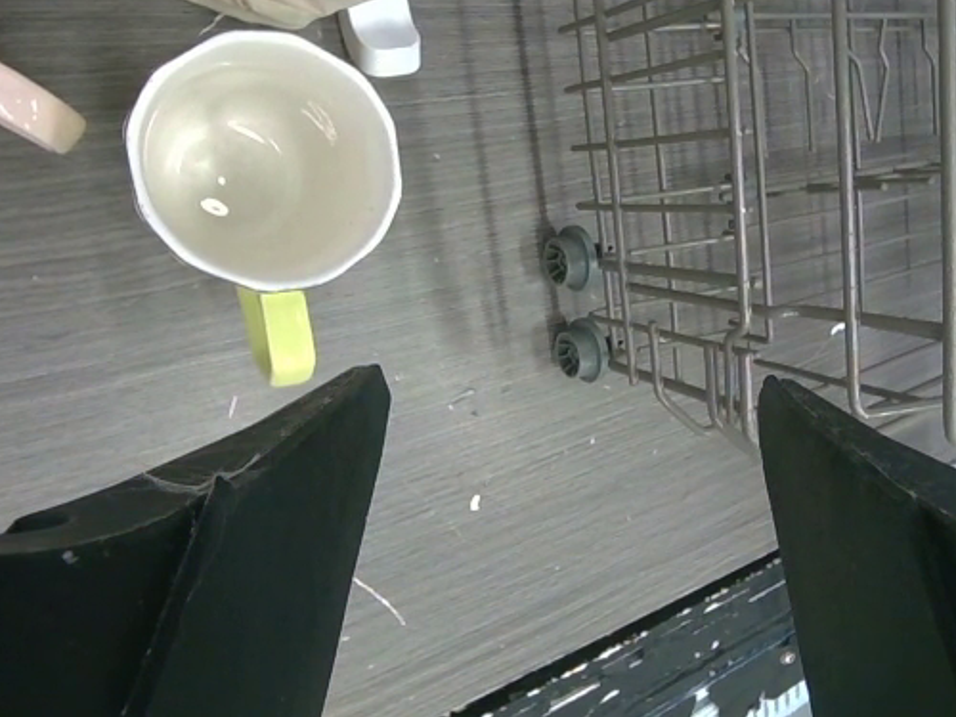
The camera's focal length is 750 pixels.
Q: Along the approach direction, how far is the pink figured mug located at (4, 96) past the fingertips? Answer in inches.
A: 4.3
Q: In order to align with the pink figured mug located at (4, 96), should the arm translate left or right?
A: left
